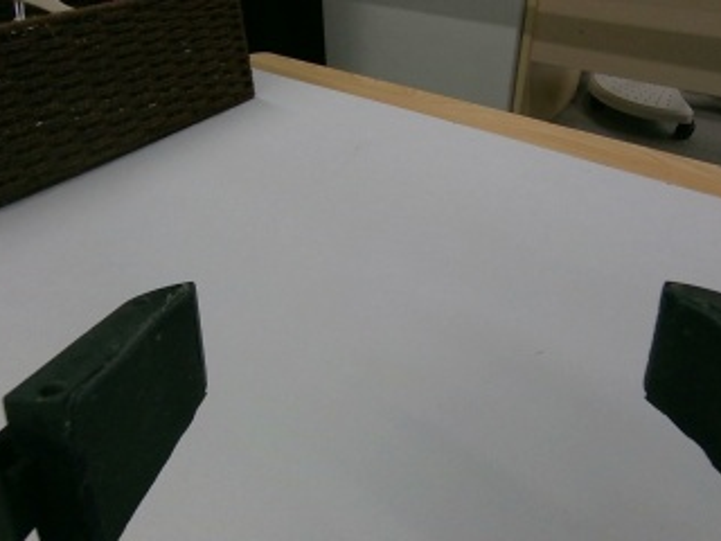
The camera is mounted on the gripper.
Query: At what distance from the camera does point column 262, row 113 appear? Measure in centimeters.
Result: Approximately 53 centimeters.
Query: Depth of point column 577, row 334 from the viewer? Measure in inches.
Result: Approximately 11 inches.
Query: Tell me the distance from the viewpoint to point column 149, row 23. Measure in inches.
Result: Approximately 17 inches.
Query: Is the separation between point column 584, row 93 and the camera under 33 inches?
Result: No.
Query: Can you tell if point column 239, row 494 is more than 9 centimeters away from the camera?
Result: Yes.
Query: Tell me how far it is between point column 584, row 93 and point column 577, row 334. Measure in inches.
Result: Approximately 80 inches.
